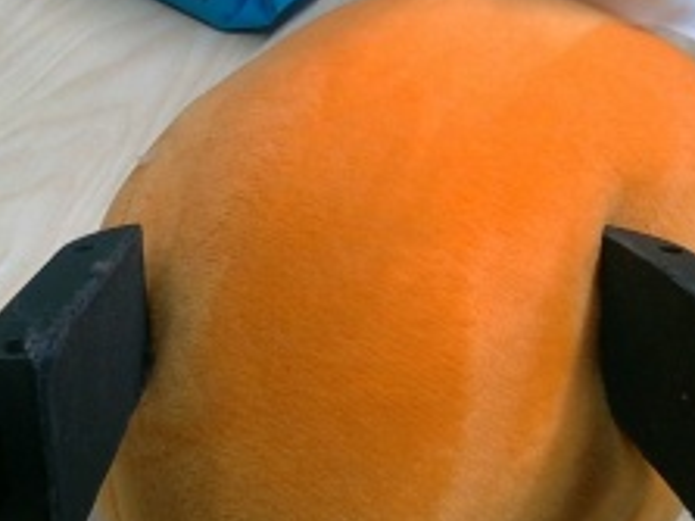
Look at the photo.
Is pixel (26,20) in front of pixel (447,92), as seen from the camera? Yes or no? Answer: No.
How much farther into the scene does pixel (481,29) lie than pixel (191,350)? [millimetres] Answer: 26 millimetres.
Range to pixel (528,469)? [millimetres] Answer: 84 millimetres.
Give the depth of pixel (593,138) relative to the camera. [millimetres] Answer: 95 millimetres.
depth from camera for pixel (518,276)
[millimetres] Answer: 86 millimetres.
Please compute the straight-line distance between pixel (481,29) and pixel (518,276). [millimetres] Answer: 51 millimetres.
How much distance lies between pixel (593,138) and pixel (528,469), point to point? [millimetres] Answer: 45 millimetres.
